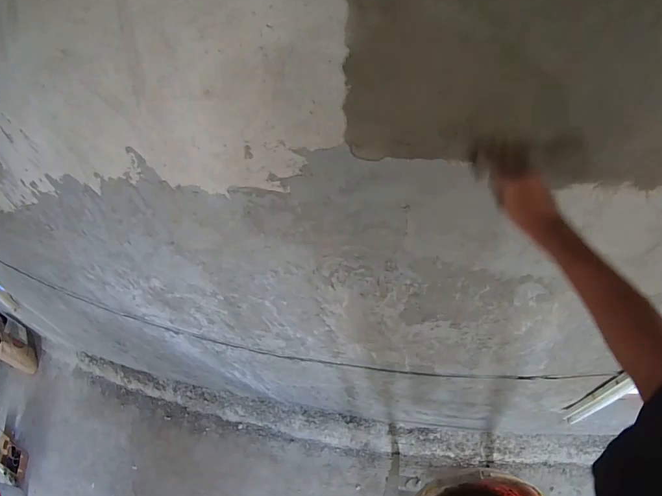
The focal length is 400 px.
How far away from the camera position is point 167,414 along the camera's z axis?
92.63 inches

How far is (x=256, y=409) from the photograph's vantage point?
2292 mm

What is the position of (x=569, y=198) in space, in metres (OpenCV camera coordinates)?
(0.367, -0.086, 0.544)

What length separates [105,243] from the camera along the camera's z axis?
1045 mm

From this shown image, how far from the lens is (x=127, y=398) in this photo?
2.447 m

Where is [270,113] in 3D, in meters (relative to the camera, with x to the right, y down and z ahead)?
(-0.096, -0.199, 0.571)

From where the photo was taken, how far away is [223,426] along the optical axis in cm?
229.0

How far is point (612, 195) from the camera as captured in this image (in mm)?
507

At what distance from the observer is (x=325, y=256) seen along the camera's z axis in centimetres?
85.2

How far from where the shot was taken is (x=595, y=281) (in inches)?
14.53

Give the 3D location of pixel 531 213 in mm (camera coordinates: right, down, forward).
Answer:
(237, -45, 437)

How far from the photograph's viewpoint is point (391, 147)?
0.574m

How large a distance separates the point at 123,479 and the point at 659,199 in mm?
2951

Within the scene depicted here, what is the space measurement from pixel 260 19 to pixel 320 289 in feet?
2.155
